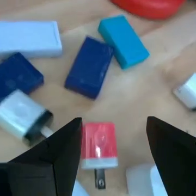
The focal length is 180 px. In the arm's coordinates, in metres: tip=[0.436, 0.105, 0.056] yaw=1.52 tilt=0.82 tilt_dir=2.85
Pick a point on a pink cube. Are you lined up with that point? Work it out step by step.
Pink cube: pixel (98, 146)
Going straight down, the gripper lands at: (104, 138)
Offset right in the picture ≈ -0.005 m
Offset up in the picture ≈ -0.006 m
Picture right, in the arm's axes = (cos(yaw), sin(yaw)) = (cos(1.52), sin(1.52)) = (0.051, 0.999)
Picture up, in the arm's axes = (-sin(yaw), cos(yaw)) = (-0.999, 0.051)
Move = offset right · picture right + offset up · picture up = -0.005 · (0.051, 0.999) + (-0.006) · (-0.999, 0.051) = (0.006, -0.005) m
Target = tip + move = (0.436, 0.105) + (0.006, -0.005) = (0.442, 0.100) m
Distance to move = √(0.006² + (-0.005)²) = 0.008 m
Lined up (within 0.02 m)? 0.008 < 0.02, so yes
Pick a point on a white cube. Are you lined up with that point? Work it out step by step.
White cube: pixel (22, 117)
Going straight down, the gripper lands at: (104, 138)
Offset right in the picture ≈ -0.063 m
Offset up in the picture ≈ 0.011 m
Picture right, in the arm's axes = (cos(yaw), sin(yaw)) = (cos(1.52), sin(1.52)) = (0.051, 0.999)
Picture up, in the arm's axes = (-sin(yaw), cos(yaw)) = (-0.999, 0.051)
Move = offset right · picture right + offset up · picture up = -0.063 · (0.051, 0.999) + 0.011 · (-0.999, 0.051) = (-0.014, -0.062) m
Target = tip + move = (0.436, 0.105) + (-0.014, -0.062) = (0.422, 0.043) m
Distance to move = √((-0.014)² + (-0.062)²) = 0.064 m
Lined up (within 0.02 m)? 0.064 ≥ 0.02, so no
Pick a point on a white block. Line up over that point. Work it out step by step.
White block: pixel (26, 37)
Going straight down, the gripper lands at: (104, 138)
Offset right in the picture ≈ -0.075 m
Offset up in the picture ≈ 0.093 m
Picture right, in the arm's axes = (cos(yaw), sin(yaw)) = (cos(1.52), sin(1.52)) = (0.051, 0.999)
Picture up, in the arm's axes = (-sin(yaw), cos(yaw)) = (-0.999, 0.051)
Move = offset right · picture right + offset up · picture up = -0.075 · (0.051, 0.999) + 0.093 · (-0.999, 0.051) = (-0.097, -0.070) m
Target = tip + move = (0.436, 0.105) + (-0.097, -0.070) = (0.339, 0.035) m
Distance to move = √((-0.097)² + (-0.070)²) = 0.120 m
Lined up before the move (within 0.02 m)? 0.120 ≥ 0.02, so no
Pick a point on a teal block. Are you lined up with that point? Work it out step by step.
Teal block: pixel (123, 33)
Going straight down, the gripper lands at: (104, 138)
Offset right in the picture ≈ 0.024 m
Offset up in the picture ≈ 0.123 m
Picture right, in the arm's axes = (cos(yaw), sin(yaw)) = (cos(1.52), sin(1.52)) = (0.051, 0.999)
Picture up, in the arm's axes = (-sin(yaw), cos(yaw)) = (-0.999, 0.051)
Move = offset right · picture right + offset up · picture up = 0.024 · (0.051, 0.999) + 0.123 · (-0.999, 0.051) = (-0.122, 0.030) m
Target = tip + move = (0.436, 0.105) + (-0.122, 0.030) = (0.314, 0.135) m
Distance to move = √((-0.122)² + 0.030²) = 0.126 m
Lined up (within 0.02 m)? 0.126 ≥ 0.02, so no
